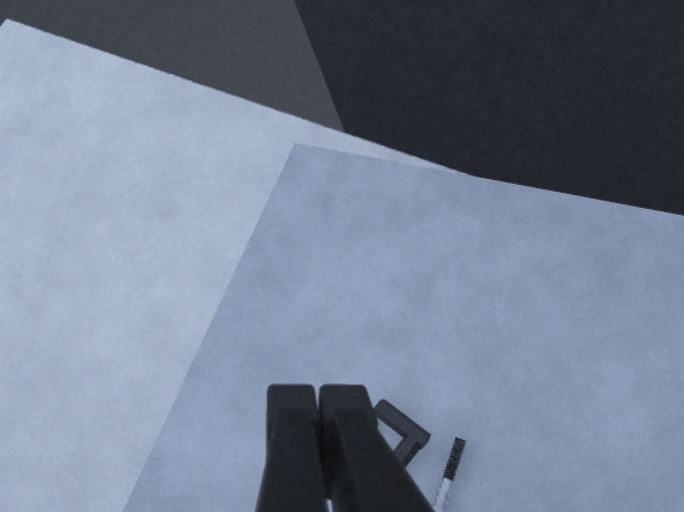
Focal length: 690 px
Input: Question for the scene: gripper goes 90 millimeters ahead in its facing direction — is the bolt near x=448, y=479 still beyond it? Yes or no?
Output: Yes
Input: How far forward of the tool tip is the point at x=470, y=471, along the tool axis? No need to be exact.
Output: ~161 millimeters
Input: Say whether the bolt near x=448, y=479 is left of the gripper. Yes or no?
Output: No
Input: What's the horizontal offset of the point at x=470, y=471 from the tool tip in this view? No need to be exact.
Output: Right 85 millimeters
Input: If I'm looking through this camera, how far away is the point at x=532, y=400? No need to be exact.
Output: ~336 millimeters
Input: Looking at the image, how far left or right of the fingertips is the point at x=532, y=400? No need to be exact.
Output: Right 117 millimeters
